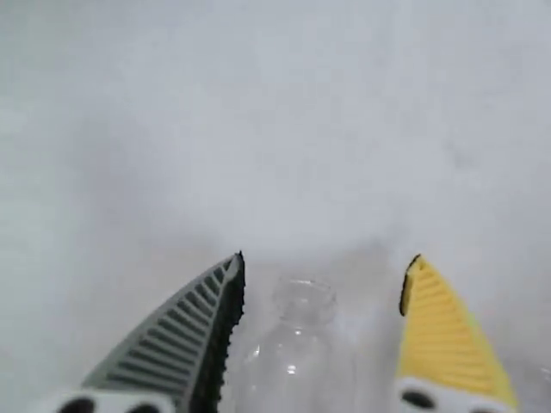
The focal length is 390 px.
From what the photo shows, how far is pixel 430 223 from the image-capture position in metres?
0.133

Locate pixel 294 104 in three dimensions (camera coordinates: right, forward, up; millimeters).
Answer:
(7, 140, 37)

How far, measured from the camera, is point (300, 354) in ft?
0.496

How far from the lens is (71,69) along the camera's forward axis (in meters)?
0.162

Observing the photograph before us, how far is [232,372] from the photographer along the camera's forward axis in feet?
0.524

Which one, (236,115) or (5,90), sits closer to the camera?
(236,115)

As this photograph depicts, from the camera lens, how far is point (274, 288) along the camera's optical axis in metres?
0.151

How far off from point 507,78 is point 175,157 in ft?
0.392

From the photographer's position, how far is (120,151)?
0.161m

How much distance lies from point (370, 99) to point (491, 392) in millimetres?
94

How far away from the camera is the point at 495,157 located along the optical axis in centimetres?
12.6

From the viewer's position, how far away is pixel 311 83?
138 mm

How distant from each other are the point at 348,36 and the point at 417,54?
24mm

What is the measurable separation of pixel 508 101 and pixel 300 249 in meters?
0.084

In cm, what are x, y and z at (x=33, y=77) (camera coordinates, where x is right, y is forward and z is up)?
(-10.5, 16.8, 5.6)

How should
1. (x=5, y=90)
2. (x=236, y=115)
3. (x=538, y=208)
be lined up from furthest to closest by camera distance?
1. (x=5, y=90)
2. (x=236, y=115)
3. (x=538, y=208)

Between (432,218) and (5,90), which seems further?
(5,90)
